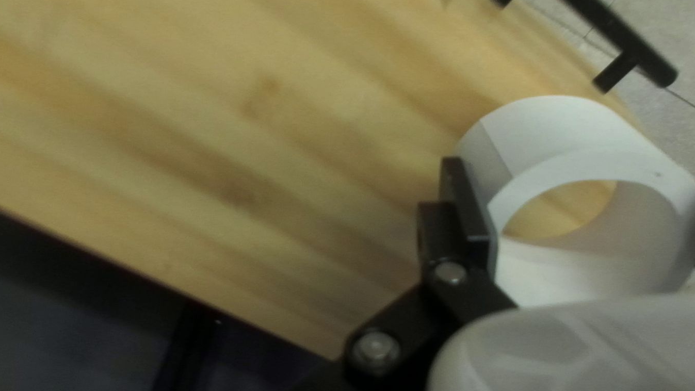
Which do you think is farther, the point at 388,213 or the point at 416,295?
the point at 388,213

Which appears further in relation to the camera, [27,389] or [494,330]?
[27,389]

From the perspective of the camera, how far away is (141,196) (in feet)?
0.819

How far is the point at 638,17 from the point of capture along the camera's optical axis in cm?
34.5

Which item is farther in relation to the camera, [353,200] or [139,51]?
[353,200]

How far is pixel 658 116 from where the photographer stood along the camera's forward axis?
1.275 ft

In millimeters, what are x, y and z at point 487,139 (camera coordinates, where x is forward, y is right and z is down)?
(164, 42, -17)

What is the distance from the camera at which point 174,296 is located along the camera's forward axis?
1.745ft

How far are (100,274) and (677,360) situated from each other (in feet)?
1.693

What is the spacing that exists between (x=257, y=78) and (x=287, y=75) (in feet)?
0.037

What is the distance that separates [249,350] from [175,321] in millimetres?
75

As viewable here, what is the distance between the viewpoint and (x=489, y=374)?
73 millimetres

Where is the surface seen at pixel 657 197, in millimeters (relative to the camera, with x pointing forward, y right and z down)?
(163, 94, 1)

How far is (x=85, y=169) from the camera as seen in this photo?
0.793 feet

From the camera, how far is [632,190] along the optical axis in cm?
17.7

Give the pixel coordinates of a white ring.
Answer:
(556, 132)

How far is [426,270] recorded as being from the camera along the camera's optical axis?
0.113 meters

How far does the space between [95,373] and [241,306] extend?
0.237m
